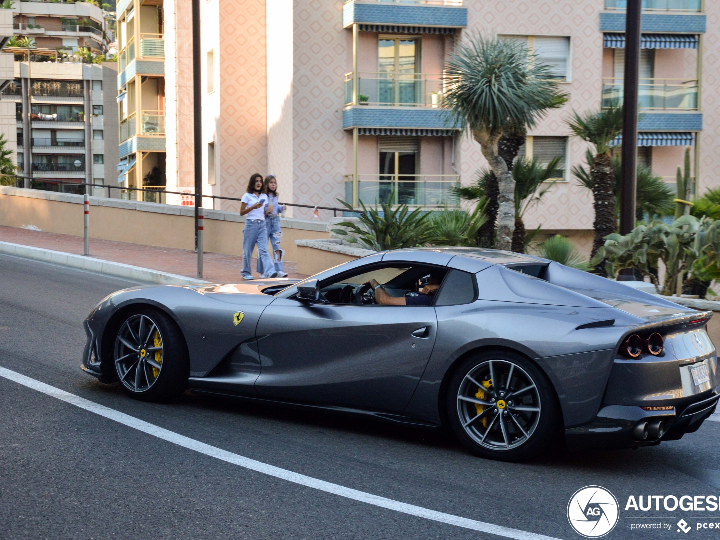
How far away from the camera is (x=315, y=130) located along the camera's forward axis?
26.8 meters

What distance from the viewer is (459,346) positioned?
16.2 feet

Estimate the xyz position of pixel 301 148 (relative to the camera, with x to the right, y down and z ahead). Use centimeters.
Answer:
(-190, -399, 2666)

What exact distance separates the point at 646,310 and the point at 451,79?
10.5 meters

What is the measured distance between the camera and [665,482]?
4.68 meters

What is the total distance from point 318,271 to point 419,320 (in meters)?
9.59

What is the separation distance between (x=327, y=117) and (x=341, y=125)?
535mm

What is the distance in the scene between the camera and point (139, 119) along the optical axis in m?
37.1

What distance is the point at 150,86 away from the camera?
39.2 meters

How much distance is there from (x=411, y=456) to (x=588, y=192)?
24.7 metres

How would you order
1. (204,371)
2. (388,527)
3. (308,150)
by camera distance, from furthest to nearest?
1. (308,150)
2. (204,371)
3. (388,527)

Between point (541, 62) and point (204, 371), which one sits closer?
point (204, 371)

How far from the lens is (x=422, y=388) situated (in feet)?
16.6

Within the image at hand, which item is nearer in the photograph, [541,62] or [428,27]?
[541,62]

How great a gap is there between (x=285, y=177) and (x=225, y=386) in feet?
72.5

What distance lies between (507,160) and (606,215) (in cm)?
201

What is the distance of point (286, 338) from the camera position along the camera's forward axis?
5480 millimetres

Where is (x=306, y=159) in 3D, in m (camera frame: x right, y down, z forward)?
(-1.75, -3.63, 26.78)

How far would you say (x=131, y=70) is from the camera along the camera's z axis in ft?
124

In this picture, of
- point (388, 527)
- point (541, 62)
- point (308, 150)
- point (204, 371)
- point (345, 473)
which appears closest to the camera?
point (388, 527)

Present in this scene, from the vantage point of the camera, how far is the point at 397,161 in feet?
92.1

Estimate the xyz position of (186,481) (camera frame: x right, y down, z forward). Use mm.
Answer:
(-920, 1123, 4317)

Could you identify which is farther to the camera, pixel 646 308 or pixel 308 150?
pixel 308 150
